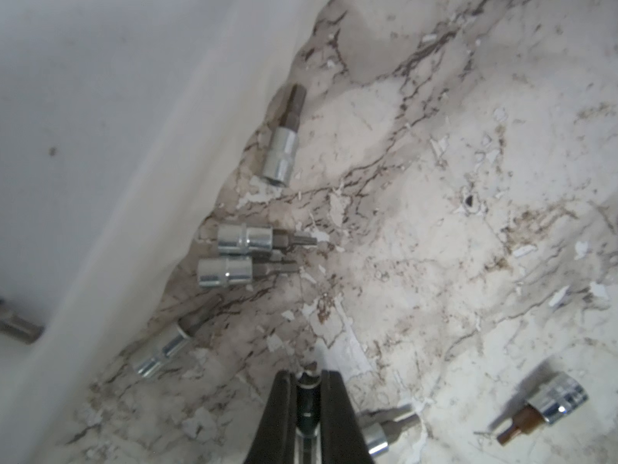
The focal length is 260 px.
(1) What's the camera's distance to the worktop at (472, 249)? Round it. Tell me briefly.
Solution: Maybe 11 centimetres.
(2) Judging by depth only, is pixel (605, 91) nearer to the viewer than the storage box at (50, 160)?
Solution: no
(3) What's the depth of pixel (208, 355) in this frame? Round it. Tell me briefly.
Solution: About 9 centimetres from the camera.
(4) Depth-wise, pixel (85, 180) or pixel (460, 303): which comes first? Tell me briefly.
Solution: Closer: pixel (85, 180)
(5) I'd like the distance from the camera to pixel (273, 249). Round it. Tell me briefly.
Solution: Roughly 10 centimetres.
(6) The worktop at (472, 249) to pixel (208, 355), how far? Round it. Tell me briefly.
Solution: Roughly 11 centimetres.
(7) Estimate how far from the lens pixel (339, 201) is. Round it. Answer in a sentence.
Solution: It's 10 centimetres away.
